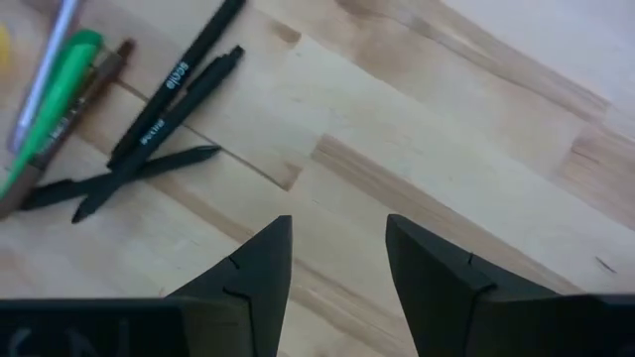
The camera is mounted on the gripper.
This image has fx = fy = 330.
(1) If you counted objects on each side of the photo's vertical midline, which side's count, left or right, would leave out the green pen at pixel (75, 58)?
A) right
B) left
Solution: A
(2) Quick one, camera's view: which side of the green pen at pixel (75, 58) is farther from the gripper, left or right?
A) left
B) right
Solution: A
